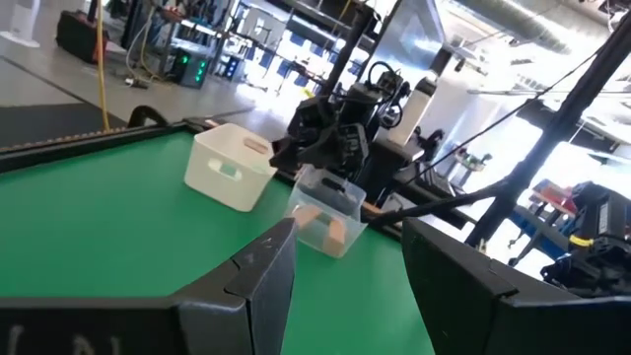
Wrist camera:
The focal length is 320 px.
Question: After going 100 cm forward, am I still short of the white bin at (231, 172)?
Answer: no

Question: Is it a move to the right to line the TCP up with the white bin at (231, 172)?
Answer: no

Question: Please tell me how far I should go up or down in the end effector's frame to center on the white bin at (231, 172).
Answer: 10.9 cm down

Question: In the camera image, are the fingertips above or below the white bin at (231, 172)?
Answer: below

